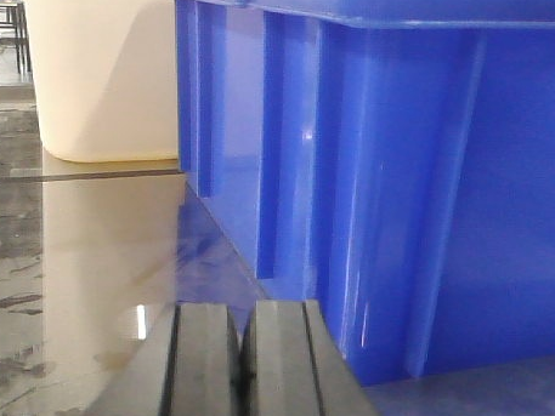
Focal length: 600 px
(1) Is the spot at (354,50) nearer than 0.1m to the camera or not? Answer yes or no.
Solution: No.
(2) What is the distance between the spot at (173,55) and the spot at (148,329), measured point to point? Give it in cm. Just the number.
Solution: 30.4
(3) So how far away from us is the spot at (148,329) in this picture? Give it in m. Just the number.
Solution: 0.304
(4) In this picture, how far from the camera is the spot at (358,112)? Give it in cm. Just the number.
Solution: 22.1
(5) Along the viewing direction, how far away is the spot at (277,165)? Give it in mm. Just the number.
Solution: 302
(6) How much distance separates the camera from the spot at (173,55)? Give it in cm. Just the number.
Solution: 53.1
